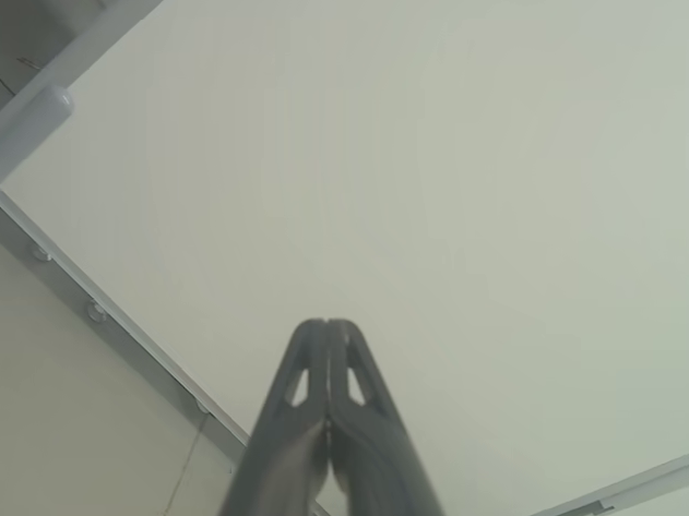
- the spot at pixel x=87, y=430 depth value: 70.0 centimetres
- straight-line distance the spot at pixel x=312, y=158 to the spot at pixel x=423, y=112: 14.0 centimetres
- measured depth of the spot at pixel x=653, y=472: 85.9 centimetres
